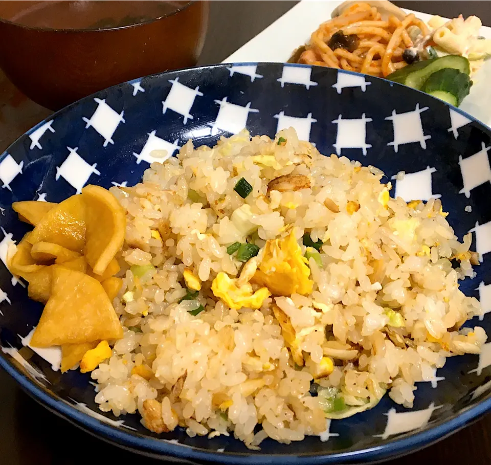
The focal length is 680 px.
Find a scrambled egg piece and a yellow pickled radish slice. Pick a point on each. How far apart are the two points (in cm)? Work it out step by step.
Scrambled egg piece: at (284, 268), depth ~ 28.0 cm
Yellow pickled radish slice: at (75, 312), depth ~ 26.9 cm
Difference in the image plane ~ 8.5 cm
Depth difference = 28.0 - 26.9 = 1.1 cm
Total distance = sqrt(difference in the image plane**2 + depth difference**2) = sqrt(8.5**2 + 1.1**2) = 8.6 cm
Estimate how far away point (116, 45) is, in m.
0.337
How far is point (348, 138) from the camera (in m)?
0.378
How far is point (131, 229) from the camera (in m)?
0.300
